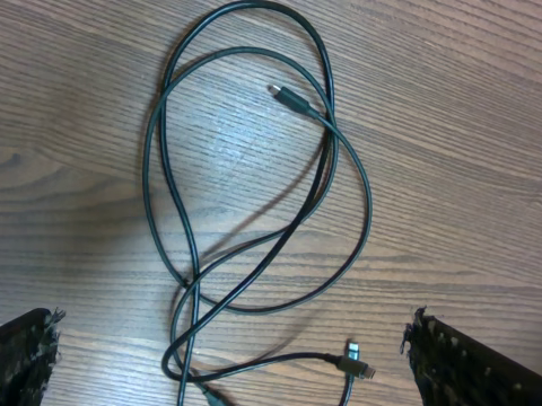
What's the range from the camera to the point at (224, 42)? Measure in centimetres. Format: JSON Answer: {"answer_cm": 25.5}
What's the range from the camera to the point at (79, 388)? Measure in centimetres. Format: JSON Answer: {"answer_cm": 27.3}
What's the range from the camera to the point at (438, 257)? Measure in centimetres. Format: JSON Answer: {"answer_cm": 35.3}
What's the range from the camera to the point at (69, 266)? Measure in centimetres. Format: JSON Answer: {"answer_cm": 25.2}
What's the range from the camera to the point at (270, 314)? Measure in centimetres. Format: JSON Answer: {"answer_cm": 31.1}
